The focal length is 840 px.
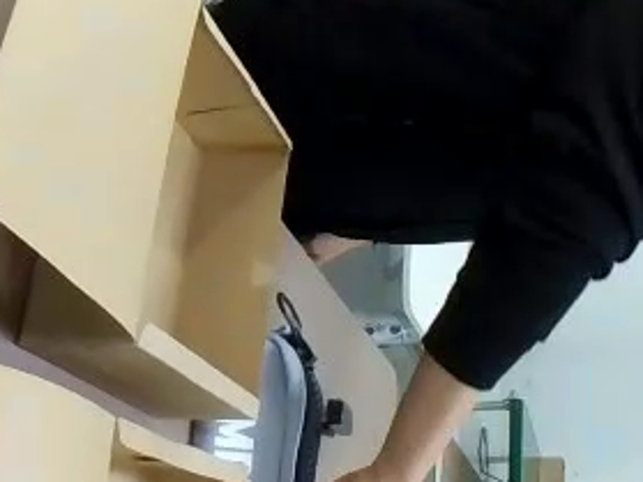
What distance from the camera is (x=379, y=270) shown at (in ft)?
5.33

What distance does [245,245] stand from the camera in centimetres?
68.0

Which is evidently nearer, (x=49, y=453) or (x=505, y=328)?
(x=49, y=453)

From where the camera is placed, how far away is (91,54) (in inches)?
16.10

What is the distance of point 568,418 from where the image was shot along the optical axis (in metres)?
3.67

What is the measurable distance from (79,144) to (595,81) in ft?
1.56

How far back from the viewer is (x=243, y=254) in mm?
676

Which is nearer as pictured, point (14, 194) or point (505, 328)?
point (14, 194)

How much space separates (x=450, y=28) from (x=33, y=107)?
1.629 ft

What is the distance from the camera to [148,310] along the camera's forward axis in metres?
0.64

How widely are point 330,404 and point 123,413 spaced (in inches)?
17.26

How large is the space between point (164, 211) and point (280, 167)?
104 millimetres

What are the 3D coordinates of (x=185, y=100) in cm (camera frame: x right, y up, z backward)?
(-11.1, 11.5, -67.2)

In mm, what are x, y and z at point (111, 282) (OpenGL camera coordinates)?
(-110, -20, -430)

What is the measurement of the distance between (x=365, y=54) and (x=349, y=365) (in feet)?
1.44

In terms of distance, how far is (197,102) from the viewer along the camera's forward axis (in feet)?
2.21

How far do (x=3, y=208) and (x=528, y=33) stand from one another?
1.799ft

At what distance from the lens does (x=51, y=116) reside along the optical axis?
37.2 cm

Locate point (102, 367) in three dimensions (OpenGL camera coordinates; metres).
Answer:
(-0.137, -0.076, -0.503)

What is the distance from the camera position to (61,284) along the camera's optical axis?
482 millimetres
